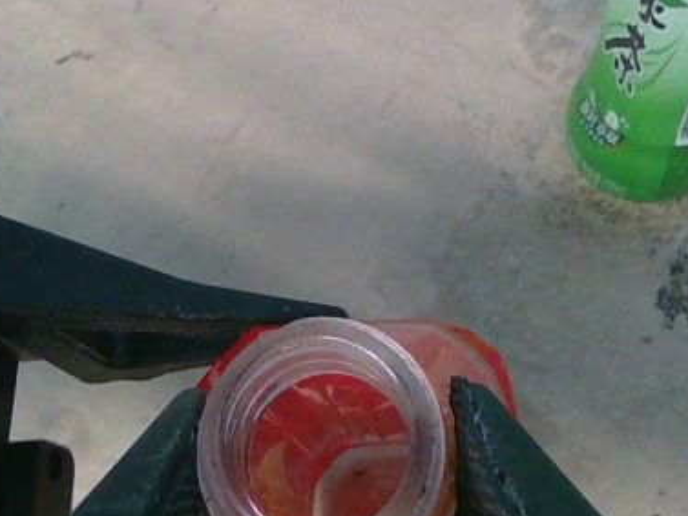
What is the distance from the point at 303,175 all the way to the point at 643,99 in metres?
0.155

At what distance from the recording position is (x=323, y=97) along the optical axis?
0.358 meters

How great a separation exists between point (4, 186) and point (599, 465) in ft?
1.000

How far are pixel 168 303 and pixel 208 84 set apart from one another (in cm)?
25.6

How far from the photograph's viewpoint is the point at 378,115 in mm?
350

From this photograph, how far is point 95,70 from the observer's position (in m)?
0.385

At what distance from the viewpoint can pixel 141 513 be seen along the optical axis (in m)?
0.065

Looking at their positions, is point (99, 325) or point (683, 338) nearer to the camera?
point (99, 325)

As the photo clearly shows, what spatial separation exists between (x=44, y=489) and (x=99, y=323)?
0.048 meters

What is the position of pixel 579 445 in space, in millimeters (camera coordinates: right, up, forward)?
(89, -70, 281)

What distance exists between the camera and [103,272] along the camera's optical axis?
0.138 m

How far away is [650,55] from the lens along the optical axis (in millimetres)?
232

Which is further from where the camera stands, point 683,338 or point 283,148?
point 283,148

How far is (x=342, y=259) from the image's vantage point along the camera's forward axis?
32.3 centimetres

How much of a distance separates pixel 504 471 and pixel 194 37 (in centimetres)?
35.8

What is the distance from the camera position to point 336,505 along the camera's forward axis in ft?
0.364

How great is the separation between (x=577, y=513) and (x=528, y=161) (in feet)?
0.921

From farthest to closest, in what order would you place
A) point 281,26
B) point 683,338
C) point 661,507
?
point 281,26, point 683,338, point 661,507

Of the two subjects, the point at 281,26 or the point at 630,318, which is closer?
the point at 630,318

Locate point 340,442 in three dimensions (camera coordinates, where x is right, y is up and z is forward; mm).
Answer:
(-1, -27, 111)

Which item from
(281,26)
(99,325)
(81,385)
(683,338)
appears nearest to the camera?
(99,325)

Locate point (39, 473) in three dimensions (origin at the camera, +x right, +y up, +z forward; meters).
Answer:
(-0.067, -0.047, 0.161)

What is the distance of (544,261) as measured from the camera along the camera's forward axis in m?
0.311
